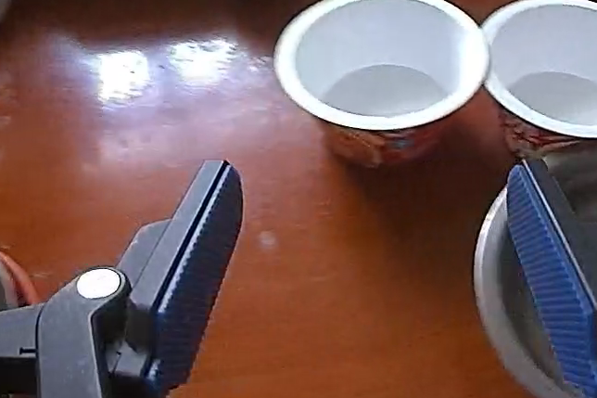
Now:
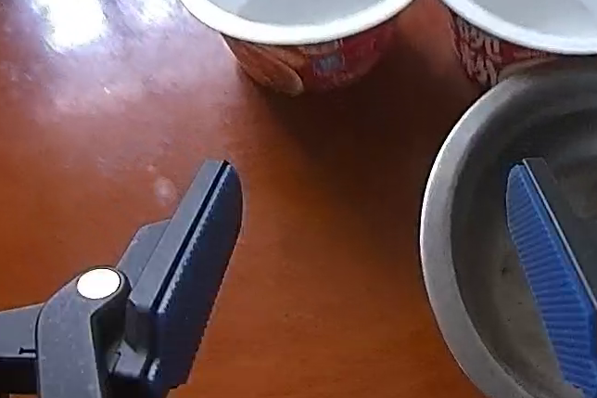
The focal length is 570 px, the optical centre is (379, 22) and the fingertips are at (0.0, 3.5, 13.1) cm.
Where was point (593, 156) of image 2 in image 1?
out of view
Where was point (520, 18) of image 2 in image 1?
[553, 109]
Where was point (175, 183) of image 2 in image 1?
[276, 233]
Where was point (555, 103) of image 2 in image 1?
[581, 174]
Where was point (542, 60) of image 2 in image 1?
[571, 143]
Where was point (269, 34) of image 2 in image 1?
[357, 121]
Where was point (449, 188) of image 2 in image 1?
[497, 238]
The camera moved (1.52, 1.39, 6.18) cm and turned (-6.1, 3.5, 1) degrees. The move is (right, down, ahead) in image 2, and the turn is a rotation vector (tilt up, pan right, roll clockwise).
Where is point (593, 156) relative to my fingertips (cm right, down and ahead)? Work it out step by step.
Same point in image 1: out of view, so can't triangulate
Depth ≈ 20.5 cm
Right of the camera ≈ 8.3 cm
Down from the camera ≈ 5.1 cm
Offset = (right, down, depth) − fingertips = (8.3, 5.1, 20.5) − (0.0, 3.5, 13.1) = (8.3, 1.6, 7.4) cm
Would closing now pinch that exact spot? no
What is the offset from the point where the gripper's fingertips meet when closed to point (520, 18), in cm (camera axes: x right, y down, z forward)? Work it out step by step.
Same point in image 1: (553, 109)
Lens distortion: too large to triangulate
Depth ≈ 27.2 cm
Right of the camera ≈ 6.9 cm
Down from the camera ≈ -0.2 cm
Offset = (right, down, depth) − fingertips = (6.9, -0.2, 27.2) − (0.0, 3.5, 13.1) = (6.9, -3.7, 14.1) cm
Would closing now pinch that exact spot? no
